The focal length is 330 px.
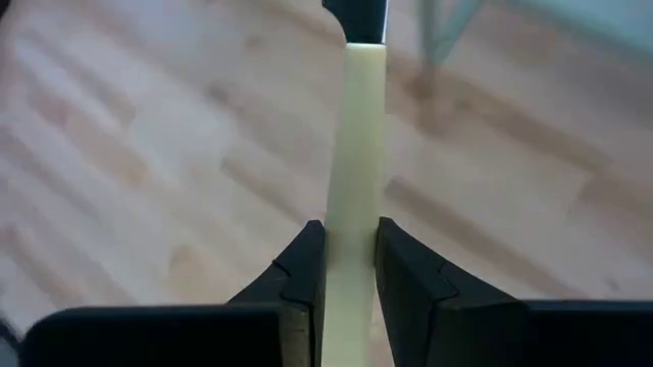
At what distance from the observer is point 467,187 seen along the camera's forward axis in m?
0.28

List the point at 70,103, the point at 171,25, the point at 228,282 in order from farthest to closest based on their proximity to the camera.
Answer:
the point at 70,103 > the point at 171,25 > the point at 228,282

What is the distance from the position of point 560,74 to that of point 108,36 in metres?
0.48

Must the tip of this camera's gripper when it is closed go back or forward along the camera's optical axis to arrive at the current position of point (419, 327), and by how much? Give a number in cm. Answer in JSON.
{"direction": "back", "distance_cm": 4.3}

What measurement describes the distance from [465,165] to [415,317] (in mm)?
237

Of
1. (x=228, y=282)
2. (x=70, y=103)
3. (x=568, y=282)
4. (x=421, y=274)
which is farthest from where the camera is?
(x=70, y=103)

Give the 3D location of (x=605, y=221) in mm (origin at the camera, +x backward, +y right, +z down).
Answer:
(-249, 213, 31)

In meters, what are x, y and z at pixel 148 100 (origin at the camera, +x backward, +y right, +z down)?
(-0.373, -0.199, -0.090)

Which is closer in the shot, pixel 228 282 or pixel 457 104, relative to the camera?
pixel 457 104

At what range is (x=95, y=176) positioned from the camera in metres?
0.39

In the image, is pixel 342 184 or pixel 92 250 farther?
pixel 92 250

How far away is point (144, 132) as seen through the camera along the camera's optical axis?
14.60 inches

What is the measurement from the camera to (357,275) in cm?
10.8

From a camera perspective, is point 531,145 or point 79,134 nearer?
point 531,145

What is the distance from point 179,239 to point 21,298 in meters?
0.24

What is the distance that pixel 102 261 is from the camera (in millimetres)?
374

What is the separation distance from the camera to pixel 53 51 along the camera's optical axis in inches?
16.46

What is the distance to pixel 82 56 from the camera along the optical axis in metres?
0.40

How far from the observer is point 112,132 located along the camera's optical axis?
383 mm

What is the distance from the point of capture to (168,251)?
35.1cm

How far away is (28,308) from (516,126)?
567 millimetres

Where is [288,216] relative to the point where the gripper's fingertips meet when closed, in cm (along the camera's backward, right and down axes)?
(-21.0, -4.6, 1.6)

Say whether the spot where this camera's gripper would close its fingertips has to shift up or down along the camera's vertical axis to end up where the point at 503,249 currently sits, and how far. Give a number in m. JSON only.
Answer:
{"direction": "down", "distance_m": 0.037}

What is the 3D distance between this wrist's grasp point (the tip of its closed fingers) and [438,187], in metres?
0.20

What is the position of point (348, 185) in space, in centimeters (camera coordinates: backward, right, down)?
(-10.9, 0.8, 0.1)

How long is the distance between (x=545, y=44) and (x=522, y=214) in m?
0.14

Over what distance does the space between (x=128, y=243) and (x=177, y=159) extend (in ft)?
0.36
